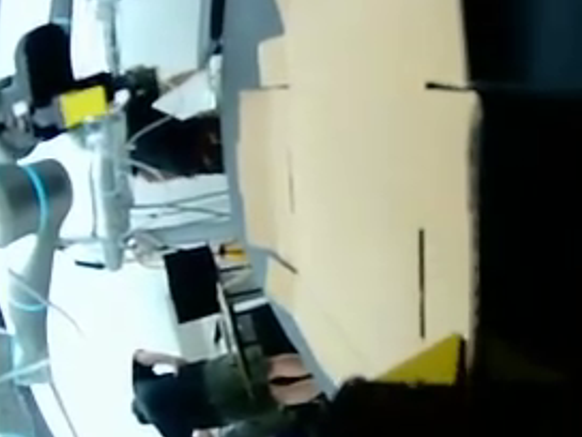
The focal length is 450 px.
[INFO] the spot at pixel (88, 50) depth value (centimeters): 253
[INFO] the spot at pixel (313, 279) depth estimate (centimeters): 28
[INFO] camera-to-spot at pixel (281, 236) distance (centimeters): 37
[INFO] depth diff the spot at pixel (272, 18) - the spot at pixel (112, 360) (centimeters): -281
